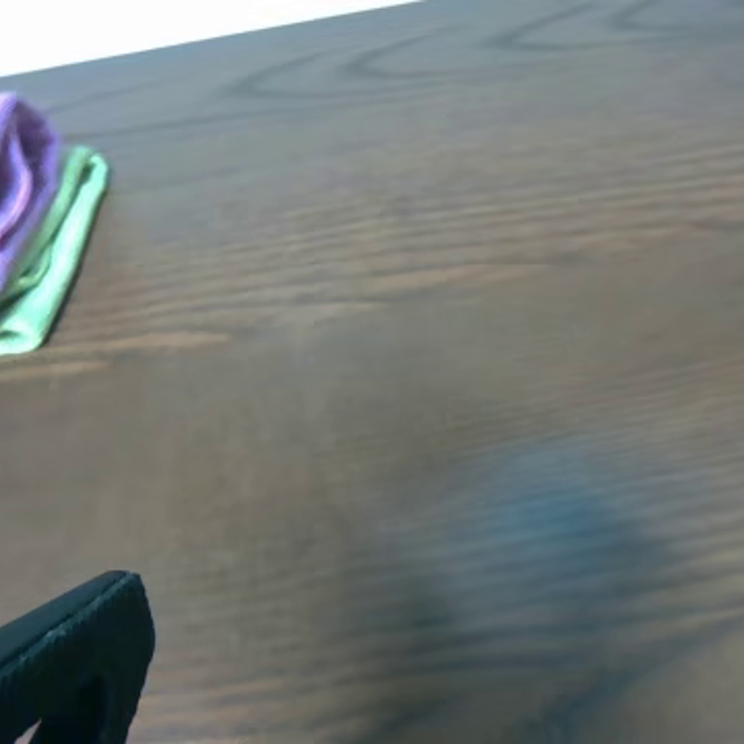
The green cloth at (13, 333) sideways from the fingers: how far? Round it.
left: 8 inches
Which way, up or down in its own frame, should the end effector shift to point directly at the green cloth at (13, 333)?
down
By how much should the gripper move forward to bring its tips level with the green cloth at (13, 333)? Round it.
about 9 inches
